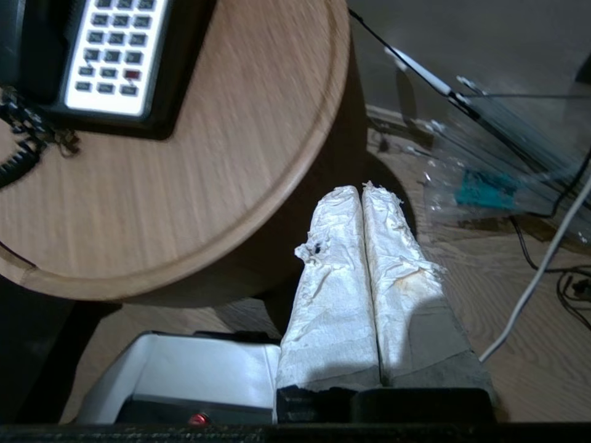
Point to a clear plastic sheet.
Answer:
[521,167]

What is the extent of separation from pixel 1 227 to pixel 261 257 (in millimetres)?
233

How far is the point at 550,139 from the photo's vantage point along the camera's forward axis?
0.606 meters

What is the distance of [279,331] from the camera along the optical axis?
0.919 metres

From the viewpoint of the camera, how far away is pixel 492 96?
60.0 centimetres

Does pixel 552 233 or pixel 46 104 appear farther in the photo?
pixel 552 233

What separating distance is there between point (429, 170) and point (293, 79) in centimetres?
51.3

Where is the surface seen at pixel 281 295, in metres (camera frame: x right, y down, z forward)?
(-0.032, 0.172, 0.928)

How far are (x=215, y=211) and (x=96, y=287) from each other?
0.109 meters

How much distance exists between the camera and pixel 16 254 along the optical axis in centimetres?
35.9

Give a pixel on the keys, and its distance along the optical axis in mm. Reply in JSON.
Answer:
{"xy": [112, 56], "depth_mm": 334}

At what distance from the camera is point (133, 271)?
0.317 m

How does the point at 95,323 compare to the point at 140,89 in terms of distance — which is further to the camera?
the point at 95,323

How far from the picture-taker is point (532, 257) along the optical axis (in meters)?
0.773

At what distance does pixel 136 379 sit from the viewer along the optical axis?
656 mm

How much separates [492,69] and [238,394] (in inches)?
24.87

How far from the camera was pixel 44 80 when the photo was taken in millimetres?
337

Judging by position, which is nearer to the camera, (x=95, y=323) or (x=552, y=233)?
(x=552, y=233)

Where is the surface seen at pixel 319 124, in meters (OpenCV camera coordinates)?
(0.019, -0.073, 0.300)
